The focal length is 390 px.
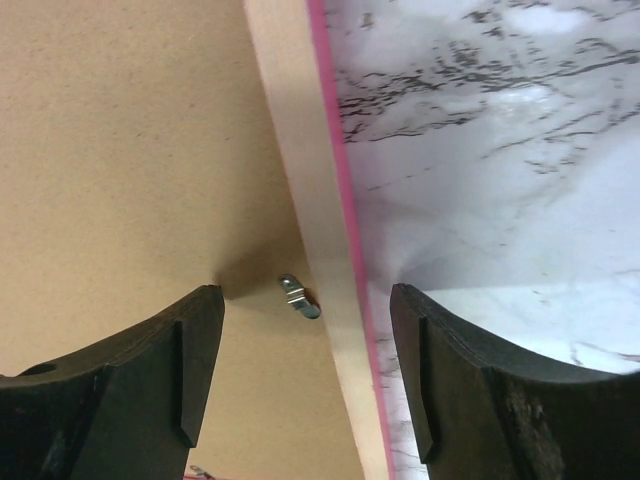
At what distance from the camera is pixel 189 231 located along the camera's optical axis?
0.458ft

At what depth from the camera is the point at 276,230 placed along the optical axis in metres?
0.13

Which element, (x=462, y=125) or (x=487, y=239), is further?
(x=487, y=239)

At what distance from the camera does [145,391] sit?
83 mm

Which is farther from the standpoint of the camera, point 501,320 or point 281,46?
point 501,320

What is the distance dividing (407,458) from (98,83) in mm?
247

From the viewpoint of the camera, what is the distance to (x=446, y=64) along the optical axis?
104 millimetres

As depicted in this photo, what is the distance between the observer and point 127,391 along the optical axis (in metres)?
0.07

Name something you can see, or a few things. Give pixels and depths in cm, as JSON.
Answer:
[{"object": "metal clip", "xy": [298, 296], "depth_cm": 14.9}]

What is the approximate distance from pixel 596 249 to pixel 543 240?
1.7 cm

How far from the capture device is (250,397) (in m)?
0.20

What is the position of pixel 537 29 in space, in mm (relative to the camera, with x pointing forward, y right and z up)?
(96, 53, 53)

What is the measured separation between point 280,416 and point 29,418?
0.17 metres

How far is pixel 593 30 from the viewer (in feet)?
0.31

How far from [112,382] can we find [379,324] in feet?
0.39

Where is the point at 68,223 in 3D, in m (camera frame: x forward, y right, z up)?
(0.145, -0.095, 0.007)

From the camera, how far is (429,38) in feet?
0.33

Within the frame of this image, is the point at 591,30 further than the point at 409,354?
No
